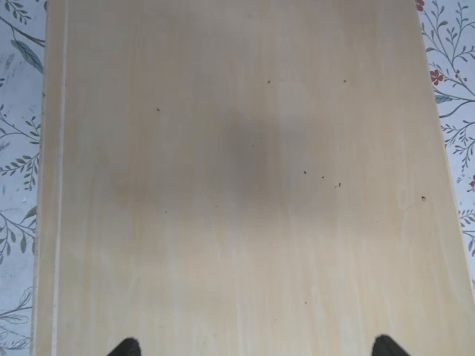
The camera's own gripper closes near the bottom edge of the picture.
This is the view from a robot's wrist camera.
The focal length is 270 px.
<question>Please say distance from gripper finger tip until the board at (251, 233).</question>
<answer>0.092 m</answer>
